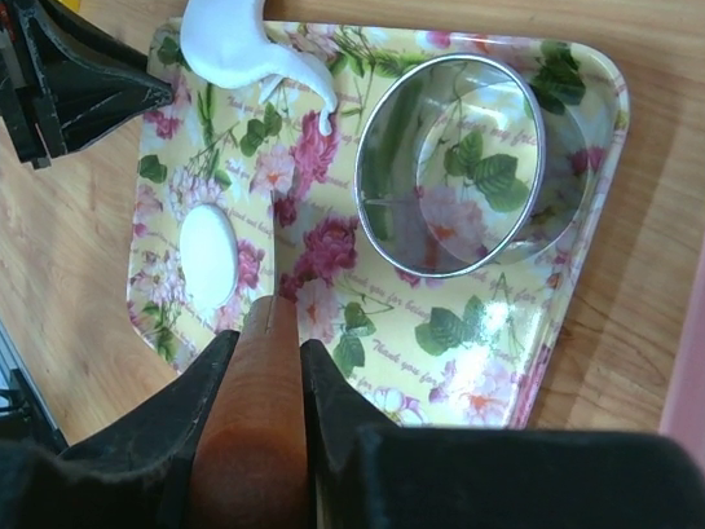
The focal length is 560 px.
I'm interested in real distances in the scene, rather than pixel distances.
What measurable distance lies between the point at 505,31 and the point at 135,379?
1.218ft

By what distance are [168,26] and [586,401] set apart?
30.6 cm

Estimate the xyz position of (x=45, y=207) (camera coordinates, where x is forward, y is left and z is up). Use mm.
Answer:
(554, 323, 60)

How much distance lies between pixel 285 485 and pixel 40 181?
585 millimetres

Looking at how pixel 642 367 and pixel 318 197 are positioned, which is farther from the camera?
pixel 318 197

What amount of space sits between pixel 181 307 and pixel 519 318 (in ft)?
0.791

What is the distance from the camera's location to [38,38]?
256mm

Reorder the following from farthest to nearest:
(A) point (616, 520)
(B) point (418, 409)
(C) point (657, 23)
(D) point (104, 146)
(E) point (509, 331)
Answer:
1. (D) point (104, 146)
2. (B) point (418, 409)
3. (E) point (509, 331)
4. (C) point (657, 23)
5. (A) point (616, 520)

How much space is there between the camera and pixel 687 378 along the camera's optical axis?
0.165 metres

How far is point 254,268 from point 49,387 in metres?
0.430

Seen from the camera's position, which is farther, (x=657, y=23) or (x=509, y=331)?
(x=509, y=331)

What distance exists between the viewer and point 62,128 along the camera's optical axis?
12.19 inches

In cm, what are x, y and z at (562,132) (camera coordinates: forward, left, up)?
(17.8, -6.4, 4.0)

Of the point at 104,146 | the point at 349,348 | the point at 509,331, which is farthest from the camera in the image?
the point at 104,146

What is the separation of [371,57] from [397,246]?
90mm

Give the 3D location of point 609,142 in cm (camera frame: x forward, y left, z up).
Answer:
(16.9, -7.4, 3.5)

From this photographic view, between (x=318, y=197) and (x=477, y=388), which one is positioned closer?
(x=477, y=388)

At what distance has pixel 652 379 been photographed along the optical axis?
18.0 centimetres

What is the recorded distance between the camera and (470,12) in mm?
212

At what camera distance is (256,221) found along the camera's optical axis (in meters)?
0.302

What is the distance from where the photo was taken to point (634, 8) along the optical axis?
176 millimetres

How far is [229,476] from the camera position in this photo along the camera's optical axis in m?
0.080

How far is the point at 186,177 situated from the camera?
35.0 cm
